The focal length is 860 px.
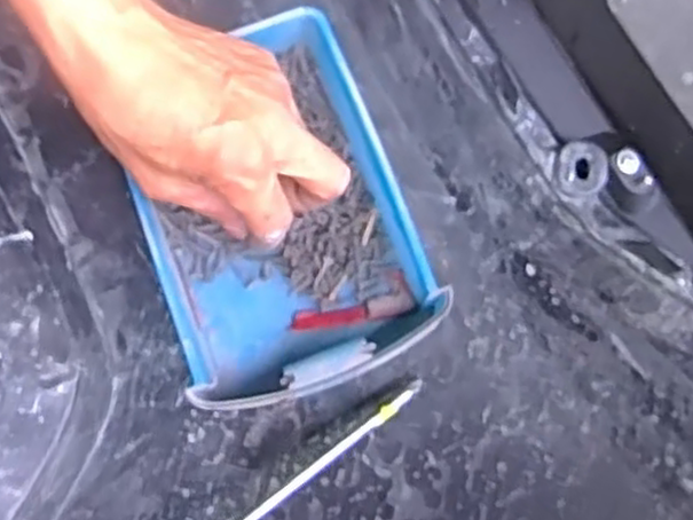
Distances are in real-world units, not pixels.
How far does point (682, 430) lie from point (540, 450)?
0.220 feet

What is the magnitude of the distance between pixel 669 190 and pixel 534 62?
0.322 ft

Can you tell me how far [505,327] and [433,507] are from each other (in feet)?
0.34

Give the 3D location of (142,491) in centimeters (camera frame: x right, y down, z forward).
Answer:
(-10.8, 12.2, 45.0)

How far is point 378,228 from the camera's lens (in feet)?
1.51

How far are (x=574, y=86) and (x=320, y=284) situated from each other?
17.3 cm

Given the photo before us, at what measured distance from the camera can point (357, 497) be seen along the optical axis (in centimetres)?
44.1

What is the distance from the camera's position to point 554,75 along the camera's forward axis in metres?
0.47

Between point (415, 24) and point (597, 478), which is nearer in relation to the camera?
point (597, 478)

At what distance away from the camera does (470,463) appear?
0.44 m

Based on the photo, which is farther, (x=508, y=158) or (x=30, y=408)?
(x=508, y=158)

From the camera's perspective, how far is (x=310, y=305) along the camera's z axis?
0.46m

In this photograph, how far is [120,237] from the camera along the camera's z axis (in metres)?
0.47

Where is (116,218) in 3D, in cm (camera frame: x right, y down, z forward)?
(-13.0, -2.4, 47.5)

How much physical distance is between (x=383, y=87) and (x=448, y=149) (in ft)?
0.18

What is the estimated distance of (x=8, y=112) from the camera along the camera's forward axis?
49.3 centimetres

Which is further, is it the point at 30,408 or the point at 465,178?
the point at 465,178

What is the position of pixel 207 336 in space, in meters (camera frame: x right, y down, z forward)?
(-0.074, 0.040, 0.454)

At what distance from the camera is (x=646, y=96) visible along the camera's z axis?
439mm

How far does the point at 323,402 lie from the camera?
0.46 meters

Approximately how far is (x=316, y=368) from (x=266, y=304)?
0.06m
